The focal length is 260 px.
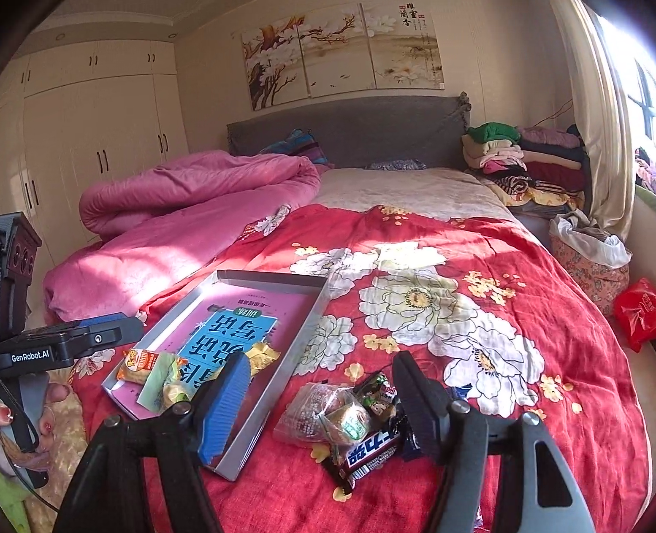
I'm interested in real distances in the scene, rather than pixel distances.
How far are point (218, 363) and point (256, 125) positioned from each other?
2.358 metres

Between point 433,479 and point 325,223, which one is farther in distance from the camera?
point 325,223

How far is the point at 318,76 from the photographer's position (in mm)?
1872

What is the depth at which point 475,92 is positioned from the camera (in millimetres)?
1570

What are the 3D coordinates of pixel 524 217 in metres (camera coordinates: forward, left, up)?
(1.182, -1.149, 0.311)

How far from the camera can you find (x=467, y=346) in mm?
248

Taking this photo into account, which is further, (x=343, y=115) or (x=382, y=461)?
(x=343, y=115)

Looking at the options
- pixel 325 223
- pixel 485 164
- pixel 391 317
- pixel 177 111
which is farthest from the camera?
pixel 177 111

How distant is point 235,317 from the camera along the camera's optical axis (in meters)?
0.368

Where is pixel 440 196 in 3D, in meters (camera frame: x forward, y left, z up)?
(0.932, -0.444, 0.285)

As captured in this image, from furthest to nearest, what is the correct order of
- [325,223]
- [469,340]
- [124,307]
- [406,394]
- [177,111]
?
[177,111] > [325,223] > [124,307] > [469,340] > [406,394]

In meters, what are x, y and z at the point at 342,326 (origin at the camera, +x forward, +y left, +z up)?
(0.333, -0.019, -0.078)

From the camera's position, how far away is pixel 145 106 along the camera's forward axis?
180.8 cm

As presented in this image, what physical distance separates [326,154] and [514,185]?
4.723 feet

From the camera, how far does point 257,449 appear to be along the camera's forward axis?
188 mm

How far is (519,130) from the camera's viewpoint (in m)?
1.182

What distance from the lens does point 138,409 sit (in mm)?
215

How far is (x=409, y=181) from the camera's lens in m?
1.220

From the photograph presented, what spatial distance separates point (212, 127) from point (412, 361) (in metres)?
3.008

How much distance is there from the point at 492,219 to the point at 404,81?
183.9 centimetres

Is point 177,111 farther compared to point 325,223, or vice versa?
point 177,111

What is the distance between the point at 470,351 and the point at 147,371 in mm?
381

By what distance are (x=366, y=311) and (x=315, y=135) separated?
200.4cm
